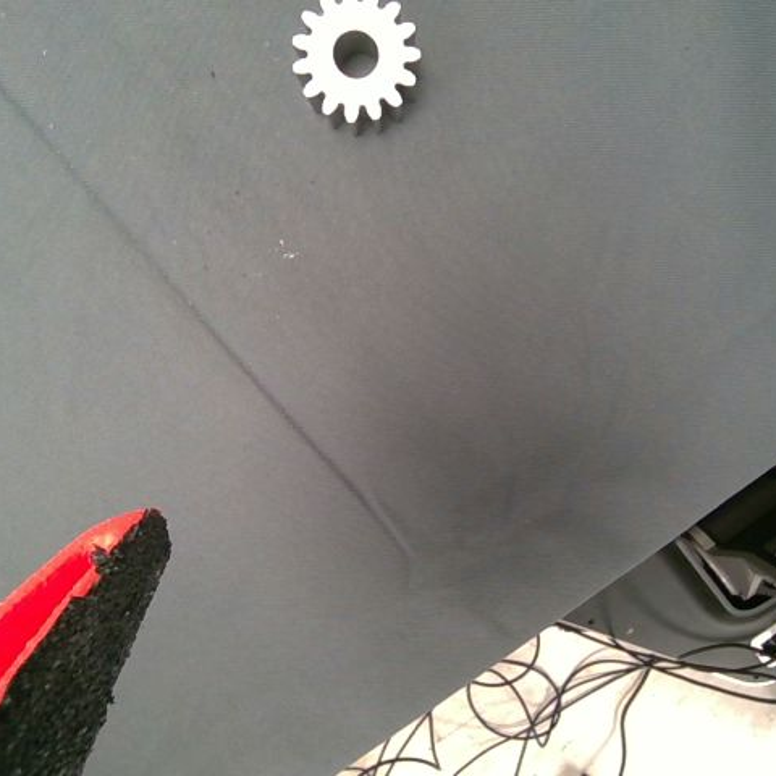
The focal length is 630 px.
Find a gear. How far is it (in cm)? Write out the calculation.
Position in the image: (353, 33)
Opposite edges: (295, 63), (416, 63)
Size in pixels = 416 - 295 = 121 px
Real size ≈ 4.0 cm
Distance = focal length × real size / size in pixels = 630 × 4.0 / 121 = 20.8 cm
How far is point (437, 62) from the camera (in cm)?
22.8
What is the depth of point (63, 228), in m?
0.23
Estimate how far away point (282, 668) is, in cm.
27.0
